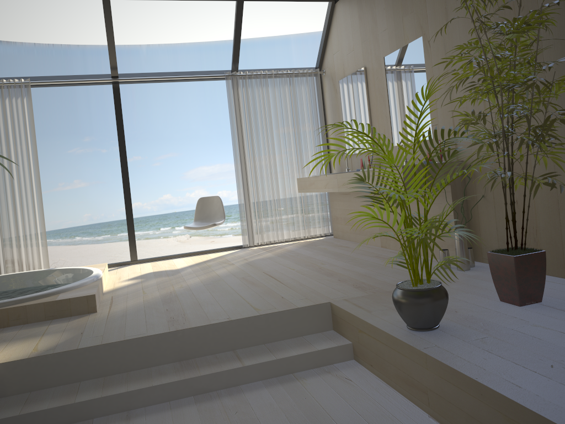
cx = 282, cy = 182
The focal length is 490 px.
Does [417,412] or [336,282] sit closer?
[417,412]

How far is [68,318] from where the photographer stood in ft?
10.6

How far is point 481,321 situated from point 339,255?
2331 mm

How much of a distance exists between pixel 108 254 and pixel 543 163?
14066 mm

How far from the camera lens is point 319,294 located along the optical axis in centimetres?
319

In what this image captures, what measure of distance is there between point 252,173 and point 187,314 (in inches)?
116

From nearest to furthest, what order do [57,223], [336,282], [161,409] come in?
[161,409] → [336,282] → [57,223]

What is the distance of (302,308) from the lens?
291 centimetres

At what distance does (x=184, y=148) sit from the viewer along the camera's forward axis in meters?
15.8

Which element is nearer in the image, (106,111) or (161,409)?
(161,409)

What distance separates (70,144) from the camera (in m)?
14.7

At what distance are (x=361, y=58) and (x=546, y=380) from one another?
4.00 meters

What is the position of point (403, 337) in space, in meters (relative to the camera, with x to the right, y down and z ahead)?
(0.55, 0.70, 2.21)

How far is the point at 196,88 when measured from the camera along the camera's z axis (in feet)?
52.1

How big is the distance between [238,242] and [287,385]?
44.8ft

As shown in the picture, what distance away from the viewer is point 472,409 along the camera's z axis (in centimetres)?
174

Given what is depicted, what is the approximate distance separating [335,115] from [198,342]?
379 centimetres

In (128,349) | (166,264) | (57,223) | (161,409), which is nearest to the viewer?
(161,409)

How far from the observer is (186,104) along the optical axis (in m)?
15.8

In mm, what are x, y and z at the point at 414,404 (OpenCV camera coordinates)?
(573, 965, 2126)

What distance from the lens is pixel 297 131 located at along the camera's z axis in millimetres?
6027

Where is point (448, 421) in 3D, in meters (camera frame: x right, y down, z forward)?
(0.64, 0.93, 1.89)
